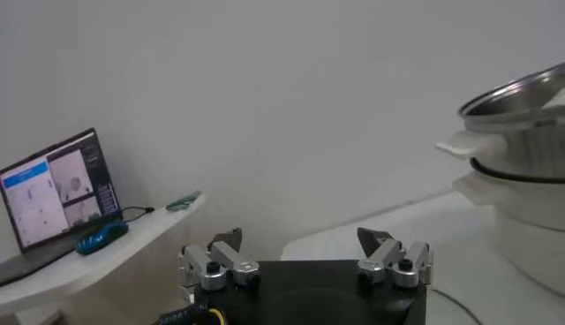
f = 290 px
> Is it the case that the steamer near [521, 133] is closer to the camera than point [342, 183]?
yes
